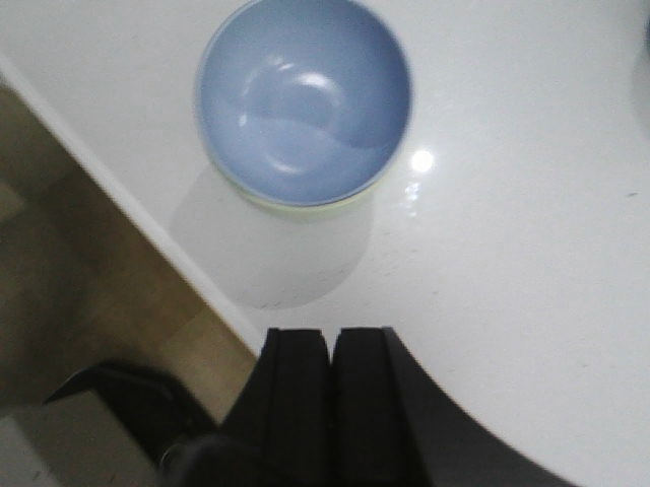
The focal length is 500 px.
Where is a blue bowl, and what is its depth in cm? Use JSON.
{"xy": [303, 90], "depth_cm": 36.3}
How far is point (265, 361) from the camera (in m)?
0.098
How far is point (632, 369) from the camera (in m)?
0.326
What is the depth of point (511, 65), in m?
0.420
